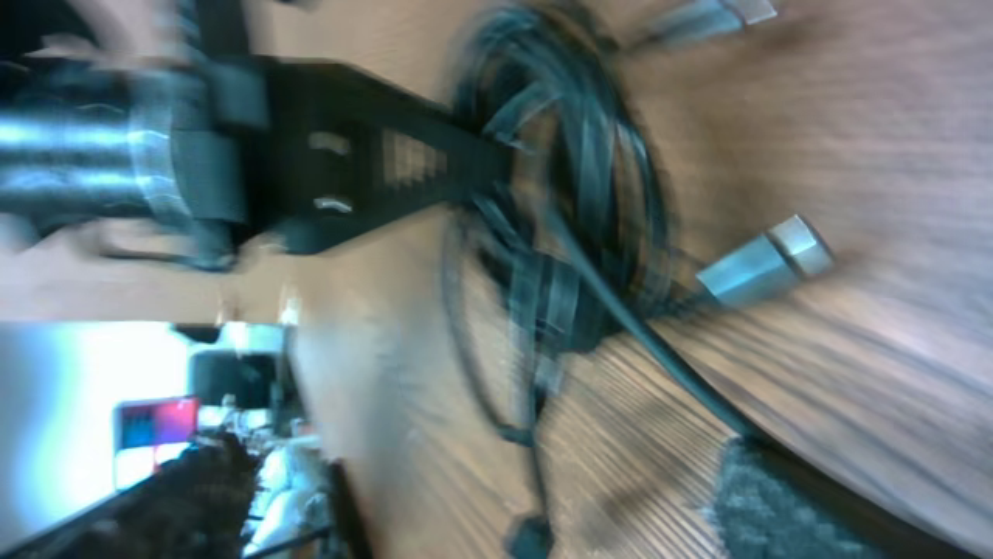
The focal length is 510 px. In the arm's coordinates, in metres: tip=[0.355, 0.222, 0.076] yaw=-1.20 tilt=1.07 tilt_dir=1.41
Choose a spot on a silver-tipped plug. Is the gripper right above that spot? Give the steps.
Silver-tipped plug: pixel (784, 256)
Where the gripper would land: (762, 405)
Error right in the picture ~ 0.011 m
Error up in the picture ~ 0.042 m
Picture right, in the arm's axes = (cos(yaw), sin(yaw)) = (cos(-1.20), sin(-1.20)) = (0.362, -0.932)
Picture up, in the arm's axes = (-sin(yaw), cos(yaw)) = (0.932, 0.362)
Move = error right * picture right + error up * picture up = 0.011 * (0.362, -0.932) + 0.042 * (0.932, 0.362) = (0.043, 0.005) m
Goal = tip + move = (0.355, 0.222) + (0.043, 0.005) = (0.398, 0.227) m
Length of the move = sqrt(0.043**2 + 0.005**2) = 0.043 m
Lined up (within 0.02 m)? 0.043 >= 0.02, so no
